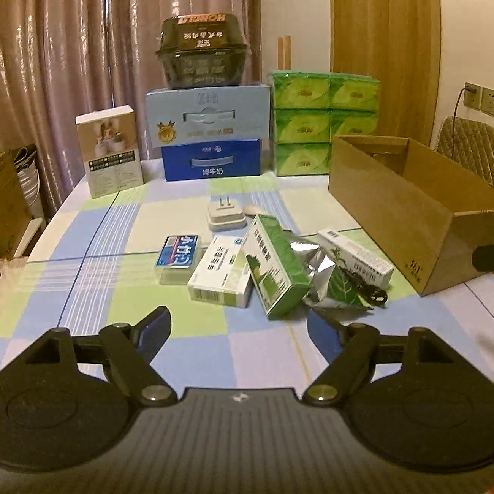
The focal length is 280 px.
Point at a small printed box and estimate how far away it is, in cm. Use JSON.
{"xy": [222, 275], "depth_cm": 34.7}
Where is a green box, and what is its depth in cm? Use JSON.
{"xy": [294, 125], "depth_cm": 59.1}
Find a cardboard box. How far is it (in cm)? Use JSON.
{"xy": [427, 209], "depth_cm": 29.7}
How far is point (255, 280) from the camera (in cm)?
33.6
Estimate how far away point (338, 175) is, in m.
0.530
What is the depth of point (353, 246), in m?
0.366
